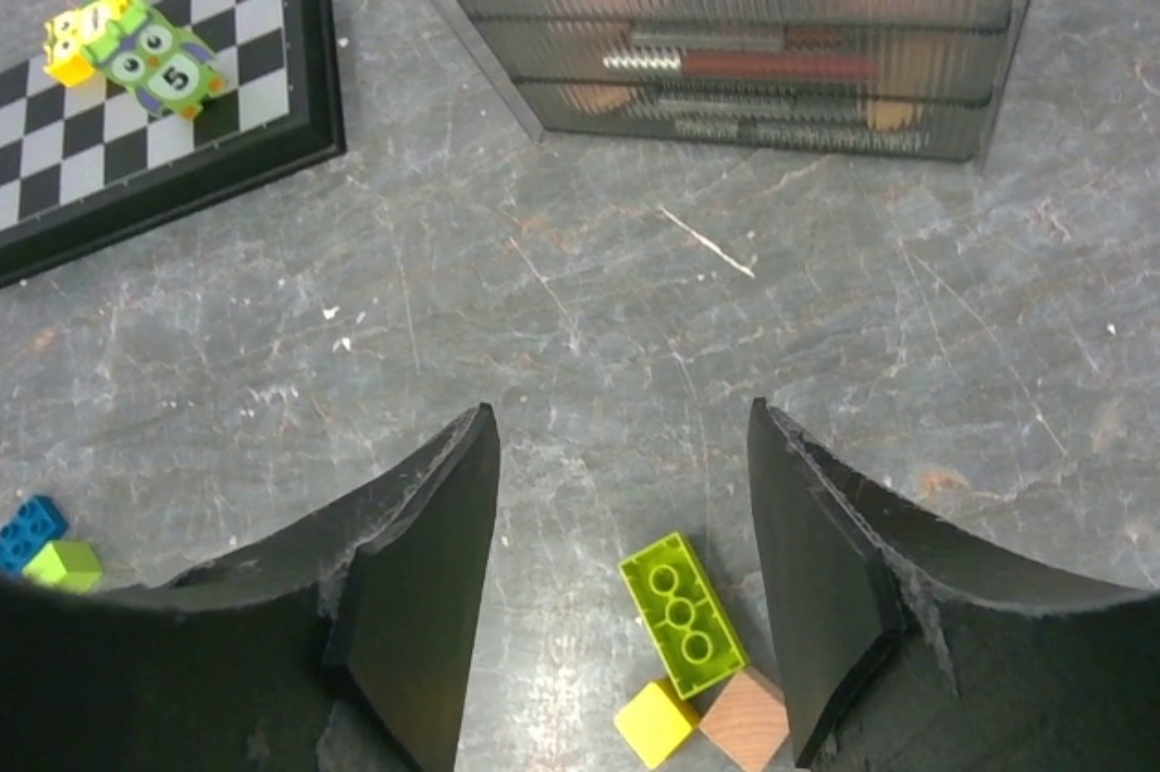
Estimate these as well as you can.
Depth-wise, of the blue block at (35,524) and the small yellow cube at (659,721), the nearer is the small yellow cube.
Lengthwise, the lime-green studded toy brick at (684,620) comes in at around 2.5 inches.
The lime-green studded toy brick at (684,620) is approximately 1.3 inches in width.
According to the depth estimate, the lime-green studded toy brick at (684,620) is 14.0 inches from the camera.
